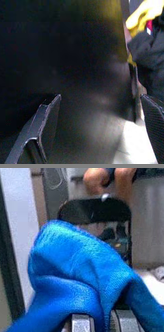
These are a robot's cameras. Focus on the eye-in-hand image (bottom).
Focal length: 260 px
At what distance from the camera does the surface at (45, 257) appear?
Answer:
115 millimeters
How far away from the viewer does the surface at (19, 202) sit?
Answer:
1012 millimeters
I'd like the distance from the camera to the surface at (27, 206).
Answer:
1057 millimeters
